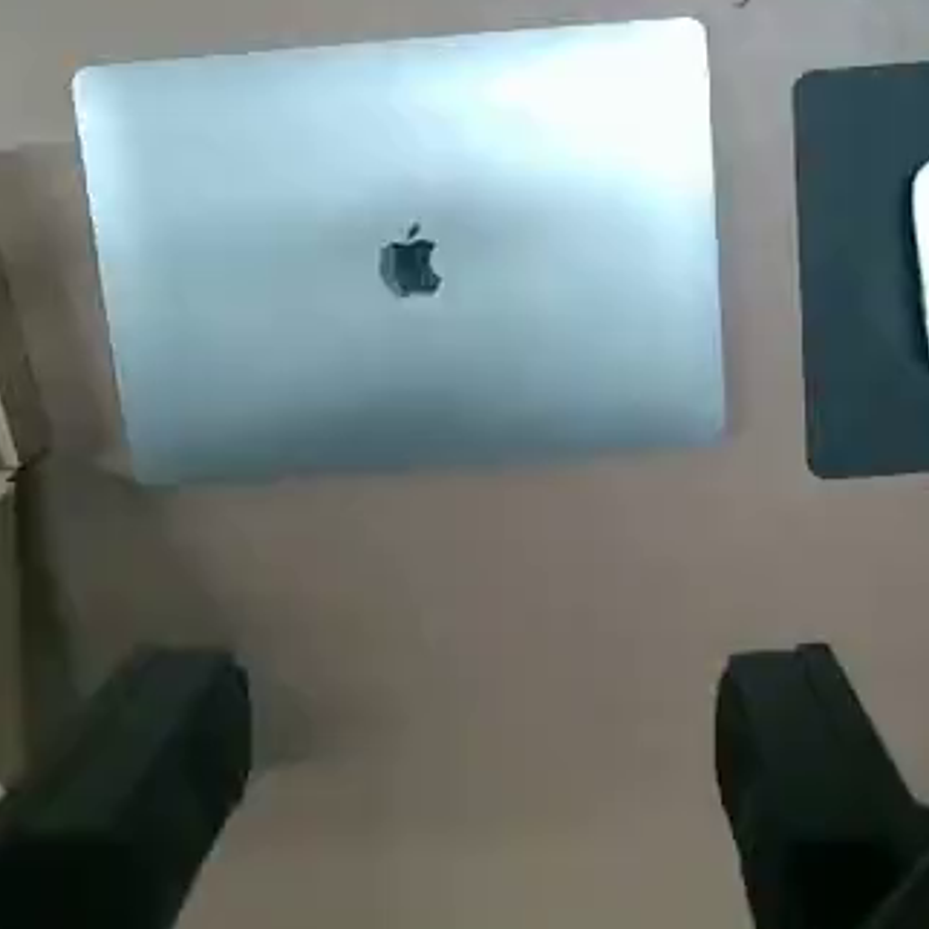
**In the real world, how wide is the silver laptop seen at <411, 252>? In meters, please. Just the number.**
0.209

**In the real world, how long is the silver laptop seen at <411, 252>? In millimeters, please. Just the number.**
305

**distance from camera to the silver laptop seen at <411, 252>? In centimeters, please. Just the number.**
55.1

